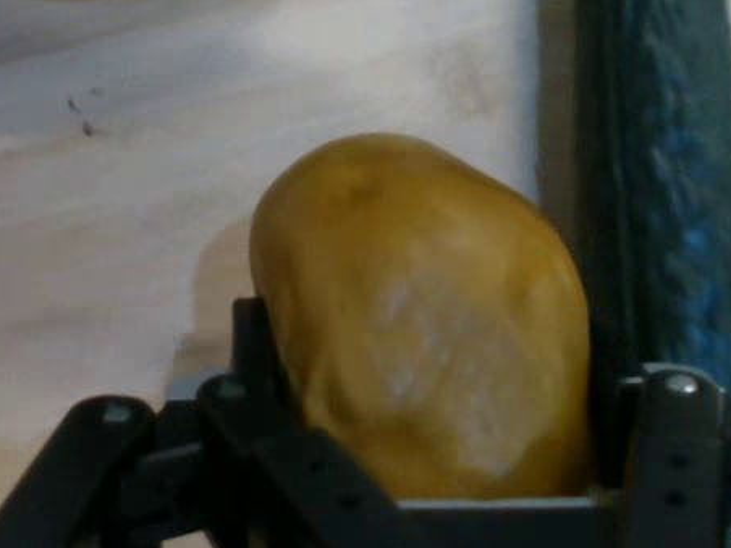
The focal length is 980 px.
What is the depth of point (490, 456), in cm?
13.8
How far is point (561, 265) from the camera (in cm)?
15.9
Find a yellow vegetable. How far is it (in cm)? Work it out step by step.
Position in the image: (421, 290)
Endpoints: (271, 318), (586, 314)
Size in the image = √((586 − 271)² + (318 − 314)²) = 315 px
Physical size ≈ 5.0 cm
Depth = focal length × physical size / size in the image = 980 × 5.0 / 315 = 15.6 cm
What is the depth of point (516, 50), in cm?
27.1
